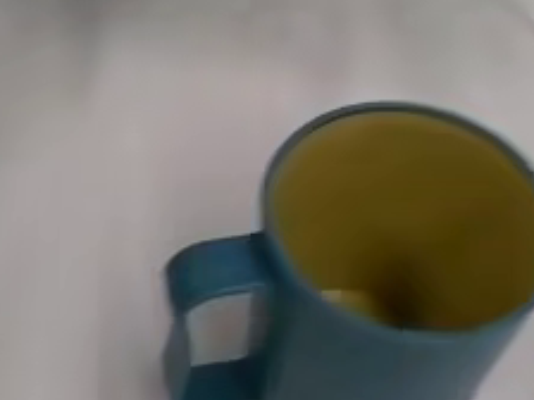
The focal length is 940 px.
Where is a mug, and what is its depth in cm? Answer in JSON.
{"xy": [375, 284], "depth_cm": 30.8}
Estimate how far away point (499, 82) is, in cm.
41.4
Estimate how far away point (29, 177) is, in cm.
35.7
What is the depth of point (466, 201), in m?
0.273
